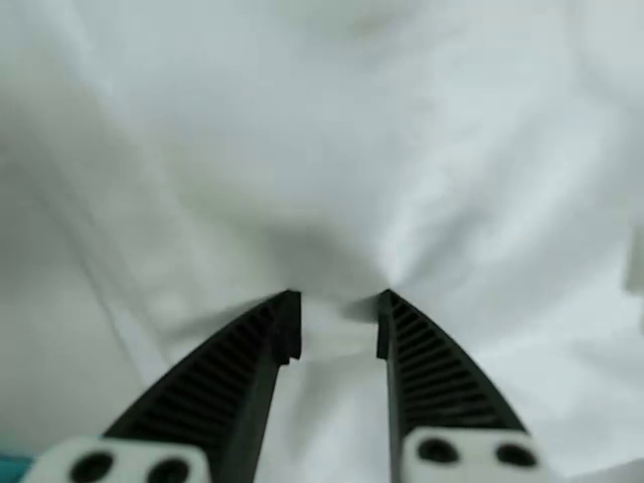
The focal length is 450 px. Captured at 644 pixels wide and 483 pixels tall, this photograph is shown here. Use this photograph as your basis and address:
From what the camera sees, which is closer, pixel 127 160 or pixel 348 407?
pixel 127 160

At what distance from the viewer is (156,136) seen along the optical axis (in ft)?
0.37

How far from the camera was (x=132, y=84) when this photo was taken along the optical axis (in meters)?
0.11

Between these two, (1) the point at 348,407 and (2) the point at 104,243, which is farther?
(1) the point at 348,407

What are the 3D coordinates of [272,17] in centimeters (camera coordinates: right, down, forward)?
(-1.1, -5.0, 10.2)

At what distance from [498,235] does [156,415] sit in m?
0.10

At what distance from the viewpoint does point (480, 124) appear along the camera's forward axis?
0.12 meters

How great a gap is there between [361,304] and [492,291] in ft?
0.13

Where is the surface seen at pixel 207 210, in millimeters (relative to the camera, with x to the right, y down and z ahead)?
(-31, -9, 124)

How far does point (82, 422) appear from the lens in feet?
0.47

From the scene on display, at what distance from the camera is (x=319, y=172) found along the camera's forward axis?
120 mm

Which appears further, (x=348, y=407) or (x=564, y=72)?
(x=348, y=407)

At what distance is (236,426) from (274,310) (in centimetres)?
4.0

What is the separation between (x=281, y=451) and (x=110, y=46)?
13.6 centimetres

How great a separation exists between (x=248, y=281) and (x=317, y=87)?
59 millimetres

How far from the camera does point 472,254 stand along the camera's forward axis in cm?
13.4

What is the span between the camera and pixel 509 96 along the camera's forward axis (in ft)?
0.37

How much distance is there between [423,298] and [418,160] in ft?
0.14

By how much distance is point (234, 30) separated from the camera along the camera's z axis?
0.336ft

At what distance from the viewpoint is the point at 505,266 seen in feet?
0.44

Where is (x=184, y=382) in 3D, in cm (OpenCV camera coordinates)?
(-2.8, 2.9, 9.4)
